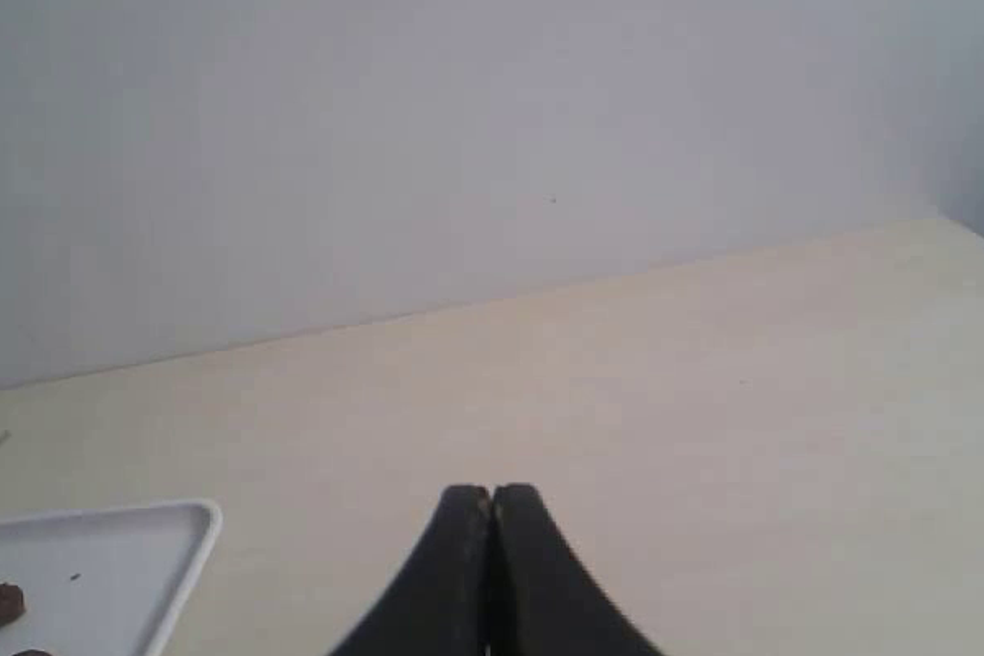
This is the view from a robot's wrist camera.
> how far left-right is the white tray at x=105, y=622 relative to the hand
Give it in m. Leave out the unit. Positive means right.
-0.20
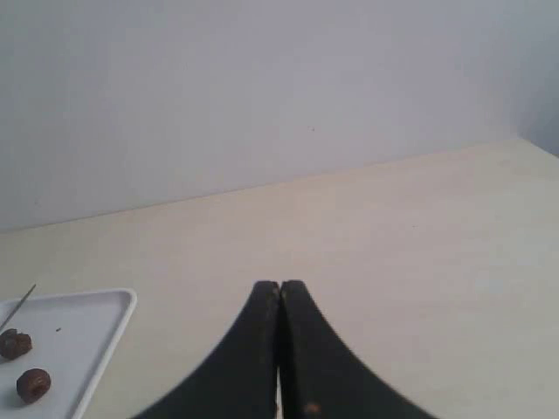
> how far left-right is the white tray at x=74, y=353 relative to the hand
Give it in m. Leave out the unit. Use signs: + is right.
-0.20
